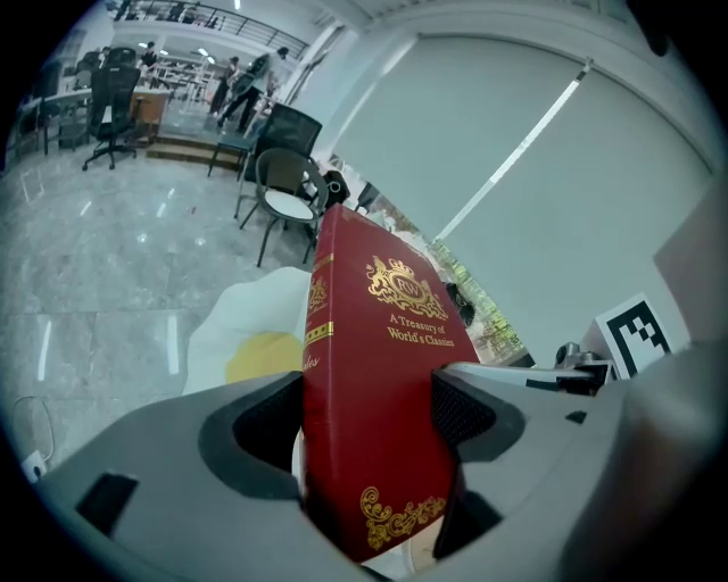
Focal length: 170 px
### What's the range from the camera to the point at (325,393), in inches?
2.4 inches.

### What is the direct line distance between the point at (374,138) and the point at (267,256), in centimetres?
Straight line: 133.6 centimetres.

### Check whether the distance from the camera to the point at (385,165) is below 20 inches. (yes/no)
No.

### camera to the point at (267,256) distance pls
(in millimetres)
1125 millimetres.

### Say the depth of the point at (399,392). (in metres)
Estimated at 0.076 metres.

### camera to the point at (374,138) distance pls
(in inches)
I'd say 48.0 inches.

